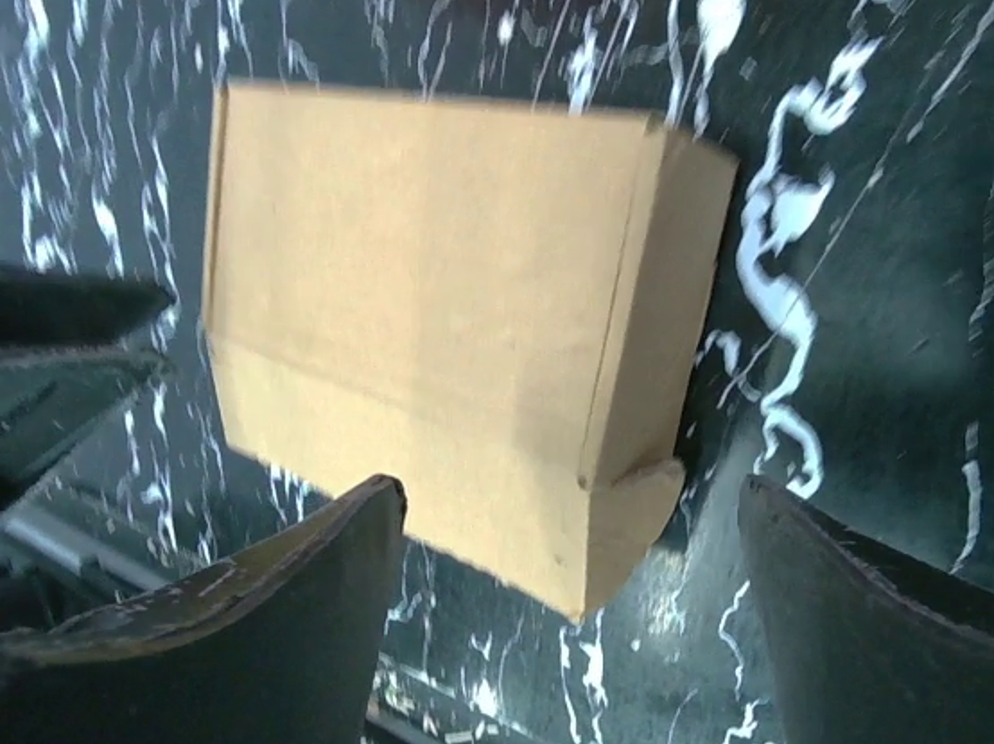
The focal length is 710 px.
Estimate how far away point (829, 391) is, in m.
0.20
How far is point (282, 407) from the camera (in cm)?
24.9
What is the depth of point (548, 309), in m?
0.18
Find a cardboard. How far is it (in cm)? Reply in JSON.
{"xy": [456, 289], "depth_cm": 20.0}
